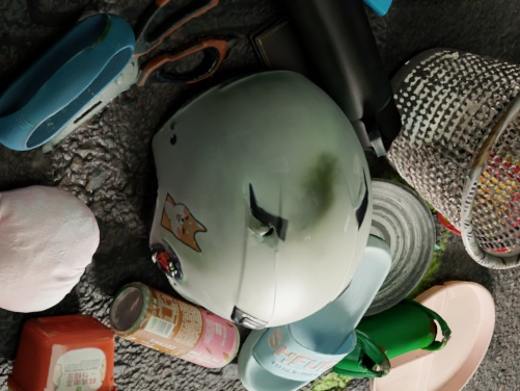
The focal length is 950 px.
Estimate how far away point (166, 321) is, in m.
0.966
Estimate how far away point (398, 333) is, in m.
1.138
